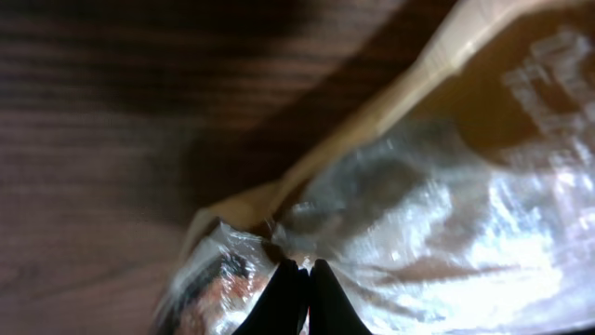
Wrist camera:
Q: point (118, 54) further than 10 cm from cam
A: Nope
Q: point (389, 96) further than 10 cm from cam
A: Nope
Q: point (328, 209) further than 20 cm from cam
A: Nope
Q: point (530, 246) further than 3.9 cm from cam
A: Yep
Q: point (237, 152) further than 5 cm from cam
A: Yep
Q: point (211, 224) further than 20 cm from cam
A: Nope
